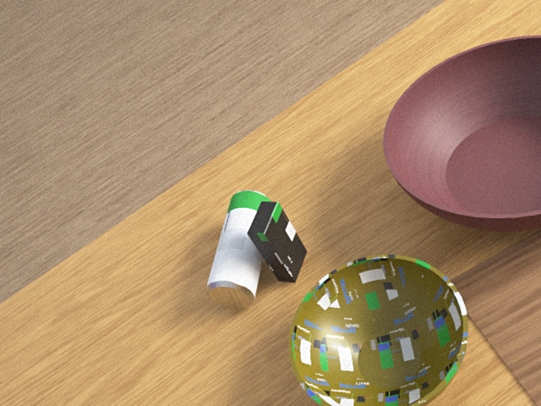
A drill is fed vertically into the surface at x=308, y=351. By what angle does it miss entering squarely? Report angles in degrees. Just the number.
55
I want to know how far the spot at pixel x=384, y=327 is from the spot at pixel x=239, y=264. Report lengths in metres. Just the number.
0.166
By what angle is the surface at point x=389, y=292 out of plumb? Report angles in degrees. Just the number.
46
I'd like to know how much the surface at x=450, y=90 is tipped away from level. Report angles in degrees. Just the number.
59
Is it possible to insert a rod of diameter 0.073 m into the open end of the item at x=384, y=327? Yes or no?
yes
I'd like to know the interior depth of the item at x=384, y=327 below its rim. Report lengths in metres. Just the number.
0.053
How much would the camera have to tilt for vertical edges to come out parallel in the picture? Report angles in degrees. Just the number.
43
